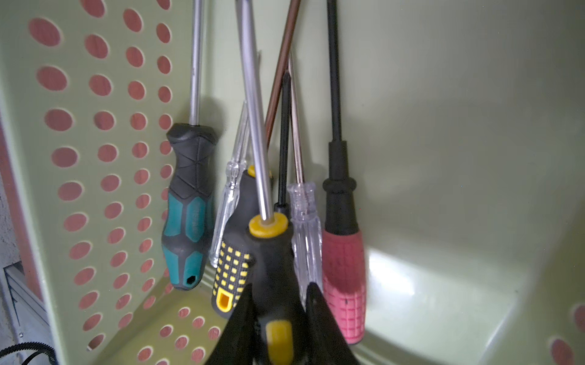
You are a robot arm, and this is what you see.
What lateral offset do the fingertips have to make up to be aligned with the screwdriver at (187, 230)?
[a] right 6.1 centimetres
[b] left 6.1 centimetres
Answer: b
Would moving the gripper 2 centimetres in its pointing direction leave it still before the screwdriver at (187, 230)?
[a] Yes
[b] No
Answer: a
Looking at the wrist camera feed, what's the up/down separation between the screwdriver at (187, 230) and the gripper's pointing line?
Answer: up 0.5 centimetres
